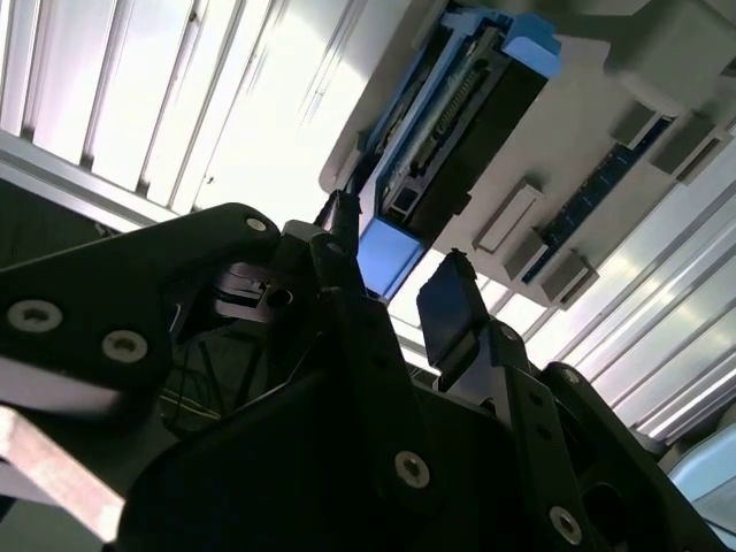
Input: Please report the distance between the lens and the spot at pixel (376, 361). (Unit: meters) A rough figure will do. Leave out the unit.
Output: 0.08
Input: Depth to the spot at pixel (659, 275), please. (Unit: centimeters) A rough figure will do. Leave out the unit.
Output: 35
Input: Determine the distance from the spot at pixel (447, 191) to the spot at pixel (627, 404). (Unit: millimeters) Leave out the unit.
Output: 370
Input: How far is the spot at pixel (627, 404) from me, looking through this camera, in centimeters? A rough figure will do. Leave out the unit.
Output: 42
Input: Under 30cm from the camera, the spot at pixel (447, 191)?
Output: yes
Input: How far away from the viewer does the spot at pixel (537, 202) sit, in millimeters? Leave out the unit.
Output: 302
